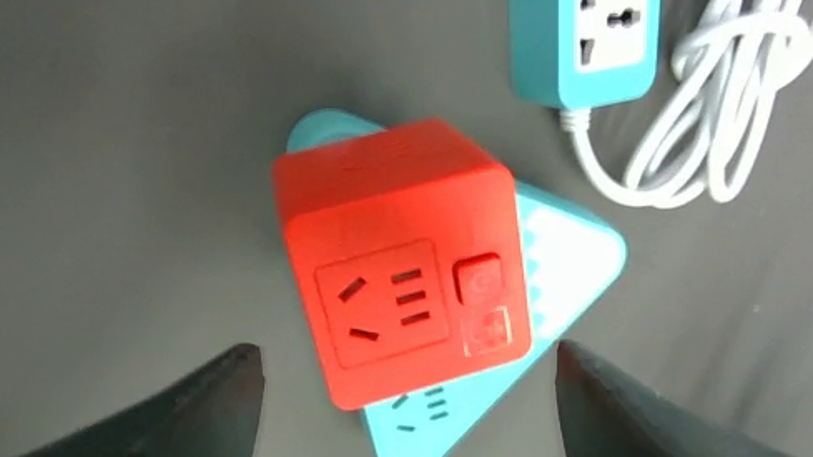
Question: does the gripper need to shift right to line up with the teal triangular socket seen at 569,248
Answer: yes

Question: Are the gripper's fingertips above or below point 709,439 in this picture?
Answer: above

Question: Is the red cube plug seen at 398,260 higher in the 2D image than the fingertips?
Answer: yes

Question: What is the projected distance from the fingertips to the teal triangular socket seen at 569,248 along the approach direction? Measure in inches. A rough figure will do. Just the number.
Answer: 3

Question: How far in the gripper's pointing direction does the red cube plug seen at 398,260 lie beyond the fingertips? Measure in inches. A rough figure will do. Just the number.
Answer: 1

